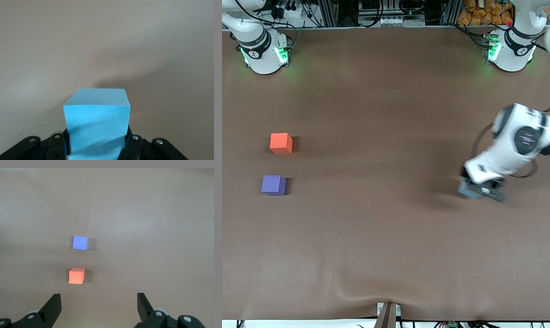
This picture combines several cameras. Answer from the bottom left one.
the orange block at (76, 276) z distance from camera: 61.6 centimetres
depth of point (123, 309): 70.1 centimetres
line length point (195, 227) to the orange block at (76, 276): 63.9 centimetres
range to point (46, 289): 68.3 centimetres
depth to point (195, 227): 65.0 centimetres
